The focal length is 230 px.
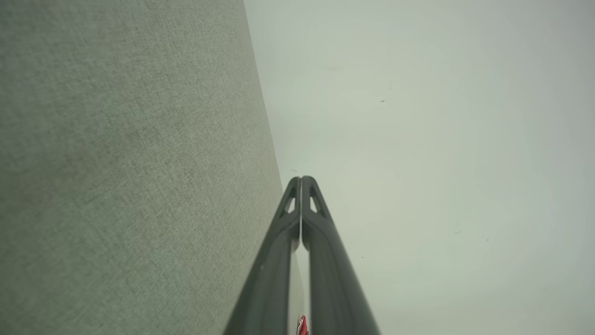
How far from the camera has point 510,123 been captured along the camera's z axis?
1.470 ft
